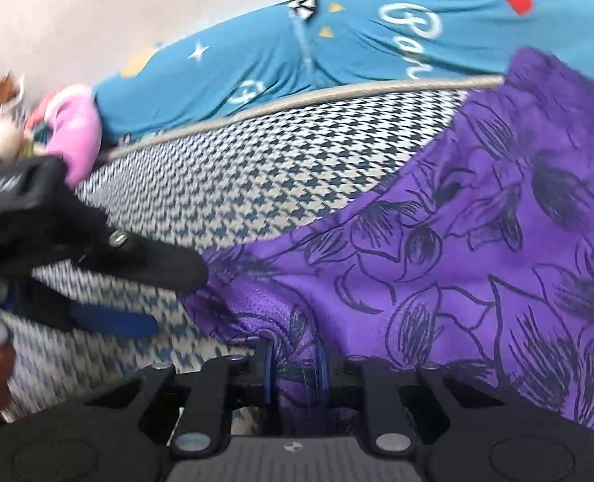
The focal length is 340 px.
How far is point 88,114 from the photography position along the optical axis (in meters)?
0.584

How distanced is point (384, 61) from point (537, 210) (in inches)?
13.80

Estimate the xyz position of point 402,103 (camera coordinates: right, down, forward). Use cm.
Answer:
(13.6, -17.9, 40.3)

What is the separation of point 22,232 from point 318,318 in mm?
155

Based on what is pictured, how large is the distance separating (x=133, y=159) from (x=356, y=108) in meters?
0.415

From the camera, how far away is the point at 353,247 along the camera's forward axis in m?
0.239

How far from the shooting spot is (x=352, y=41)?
0.447m

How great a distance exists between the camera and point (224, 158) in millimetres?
437

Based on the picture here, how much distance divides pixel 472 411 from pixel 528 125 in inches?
10.38

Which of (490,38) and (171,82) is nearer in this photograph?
(490,38)

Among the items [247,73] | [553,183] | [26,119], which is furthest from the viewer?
[26,119]

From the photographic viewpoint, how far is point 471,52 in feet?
1.275

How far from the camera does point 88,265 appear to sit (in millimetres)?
109

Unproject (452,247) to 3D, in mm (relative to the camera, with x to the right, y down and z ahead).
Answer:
(101, 3, 207)

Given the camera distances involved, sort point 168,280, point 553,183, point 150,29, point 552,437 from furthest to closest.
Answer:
point 150,29, point 553,183, point 168,280, point 552,437

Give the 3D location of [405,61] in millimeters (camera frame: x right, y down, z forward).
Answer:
(158, -266, 436)

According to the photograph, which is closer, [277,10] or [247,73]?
[277,10]

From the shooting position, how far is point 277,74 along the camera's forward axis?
0.511 m

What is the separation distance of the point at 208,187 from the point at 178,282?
28.9 cm

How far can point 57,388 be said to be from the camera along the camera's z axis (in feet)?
0.741

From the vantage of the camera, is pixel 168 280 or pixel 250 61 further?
pixel 250 61

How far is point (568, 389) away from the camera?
10.9 cm

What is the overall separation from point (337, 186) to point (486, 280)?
0.595 ft
